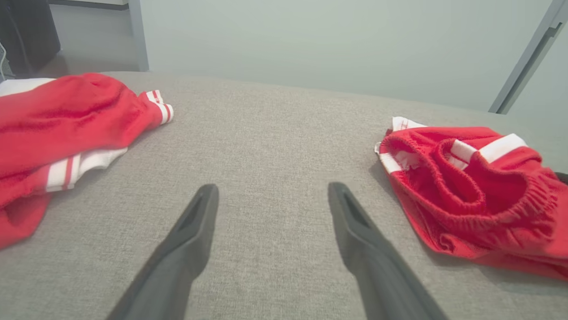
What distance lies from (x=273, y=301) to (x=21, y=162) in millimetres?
193

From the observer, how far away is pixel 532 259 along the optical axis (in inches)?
7.41

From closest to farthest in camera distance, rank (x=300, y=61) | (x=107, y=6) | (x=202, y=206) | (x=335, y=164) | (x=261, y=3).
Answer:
(x=202, y=206), (x=335, y=164), (x=261, y=3), (x=300, y=61), (x=107, y=6)

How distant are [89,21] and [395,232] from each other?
2325 millimetres

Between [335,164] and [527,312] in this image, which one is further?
[335,164]

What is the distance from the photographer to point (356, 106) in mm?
398

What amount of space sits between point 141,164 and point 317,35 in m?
0.531

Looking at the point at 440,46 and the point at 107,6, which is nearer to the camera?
the point at 440,46

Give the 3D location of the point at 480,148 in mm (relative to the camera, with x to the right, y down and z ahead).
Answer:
(178, -11, 256)

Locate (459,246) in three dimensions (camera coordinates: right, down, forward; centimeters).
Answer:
(12.0, 6.0, 19.5)

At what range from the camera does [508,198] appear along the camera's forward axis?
7.49 inches

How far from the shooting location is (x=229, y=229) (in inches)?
7.98

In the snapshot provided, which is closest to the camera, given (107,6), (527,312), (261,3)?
(527,312)

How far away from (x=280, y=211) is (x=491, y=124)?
36.4cm

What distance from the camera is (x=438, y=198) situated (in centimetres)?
21.7

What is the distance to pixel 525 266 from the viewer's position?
0.200 metres

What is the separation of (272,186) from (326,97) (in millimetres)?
225

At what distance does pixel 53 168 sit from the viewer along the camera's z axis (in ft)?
0.635

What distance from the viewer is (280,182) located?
0.244 meters

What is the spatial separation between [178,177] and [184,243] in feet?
0.564

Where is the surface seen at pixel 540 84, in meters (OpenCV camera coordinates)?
(0.671, -0.198, 0.721)

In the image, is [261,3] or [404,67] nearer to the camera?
[261,3]

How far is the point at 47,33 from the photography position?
1230mm
